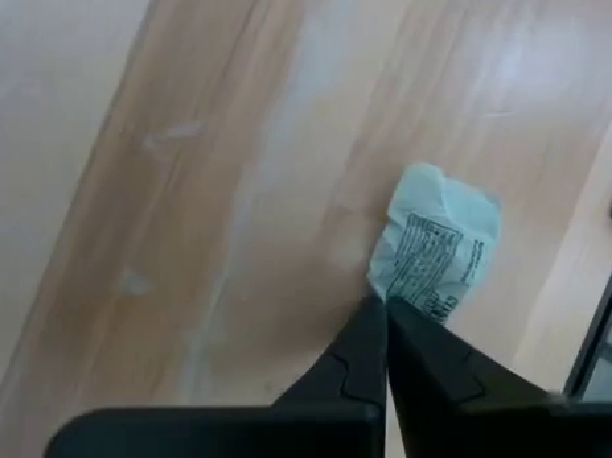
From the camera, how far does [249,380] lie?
100 mm

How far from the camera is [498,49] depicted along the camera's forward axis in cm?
11.5

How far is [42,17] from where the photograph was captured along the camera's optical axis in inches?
2.71

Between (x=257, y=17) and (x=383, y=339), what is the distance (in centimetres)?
6.6

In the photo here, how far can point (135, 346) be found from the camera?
87 millimetres

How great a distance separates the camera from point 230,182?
8.8 cm

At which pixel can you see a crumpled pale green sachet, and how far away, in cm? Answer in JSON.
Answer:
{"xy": [434, 252], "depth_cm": 10.8}

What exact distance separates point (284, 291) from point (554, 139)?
105 mm

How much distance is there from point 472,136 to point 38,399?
117 mm

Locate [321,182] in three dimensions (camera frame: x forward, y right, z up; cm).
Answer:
(9.8, 0.4, 1.0)

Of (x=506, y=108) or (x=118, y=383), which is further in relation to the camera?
(x=506, y=108)

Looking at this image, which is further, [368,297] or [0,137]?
[368,297]

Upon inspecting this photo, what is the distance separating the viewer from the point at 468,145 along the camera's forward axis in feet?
0.386

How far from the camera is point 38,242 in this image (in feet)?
0.246

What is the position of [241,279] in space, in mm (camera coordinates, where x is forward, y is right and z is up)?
(94, -14, -11)

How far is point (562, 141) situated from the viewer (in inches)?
5.44

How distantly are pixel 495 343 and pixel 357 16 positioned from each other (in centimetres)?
11.6

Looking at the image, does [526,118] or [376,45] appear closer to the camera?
[376,45]
